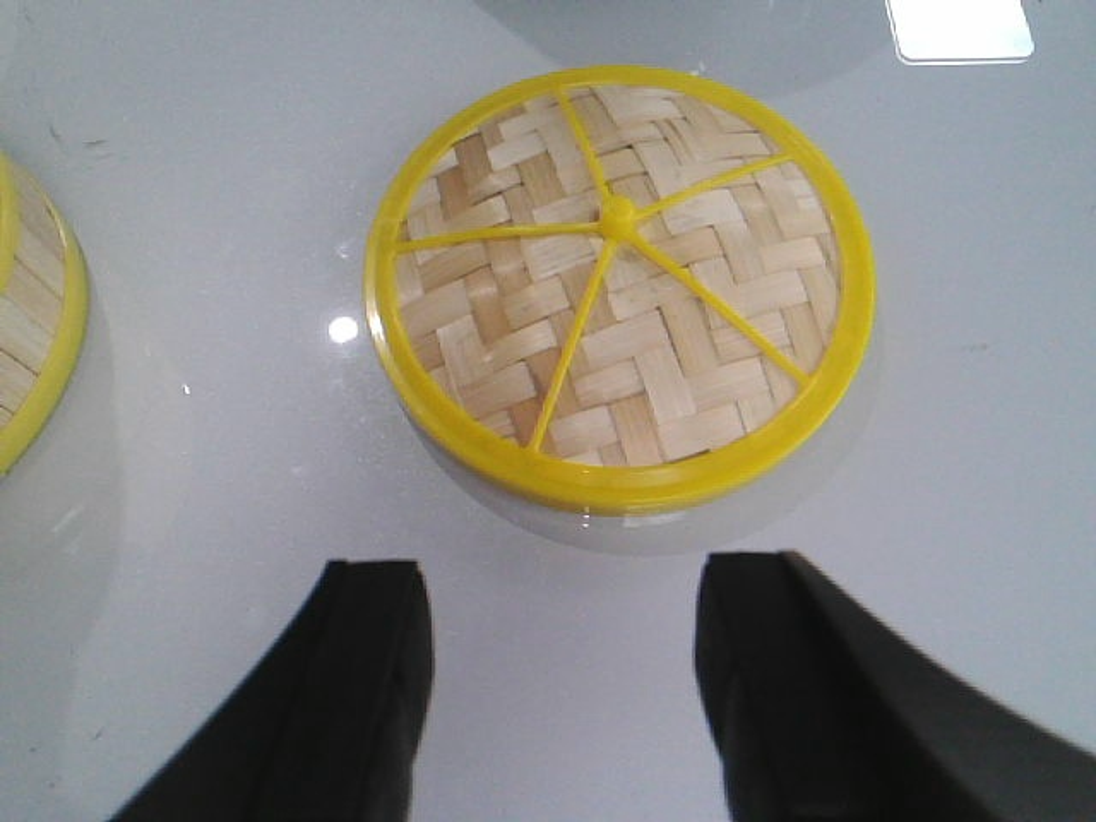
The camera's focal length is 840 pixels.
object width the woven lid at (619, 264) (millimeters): 216
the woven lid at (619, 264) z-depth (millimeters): 344
